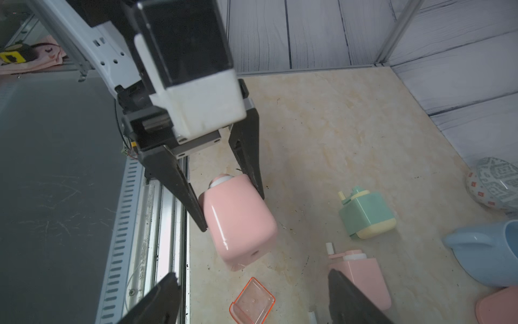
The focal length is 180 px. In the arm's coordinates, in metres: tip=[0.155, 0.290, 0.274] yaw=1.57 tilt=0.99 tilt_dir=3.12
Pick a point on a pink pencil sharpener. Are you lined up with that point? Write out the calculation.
Pink pencil sharpener: pixel (241, 224)
Where the gripper would land if lowered straight down: (248, 282)
Offset right in the picture ≈ -0.010 m
Offset up in the picture ≈ 0.034 m
Picture right, in the arm's axes = (cos(yaw), sin(yaw)) = (cos(1.57), sin(1.57)) = (0.001, 1.000)
Picture up, in the arm's axes = (-sin(yaw), cos(yaw)) = (-1.000, 0.001)
Move = offset right × picture right + offset up × picture up = -0.010 × (0.001, 1.000) + 0.034 × (-1.000, 0.001) = (-0.034, -0.010) m
New position = tip + move = (0.155, 0.290) + (-0.034, -0.010) = (0.121, 0.280) m
Distance to move = √((-0.034)² + (-0.010)²) = 0.035 m
Lined up (within 0.02 m)? 0.035 ≥ 0.02, so no
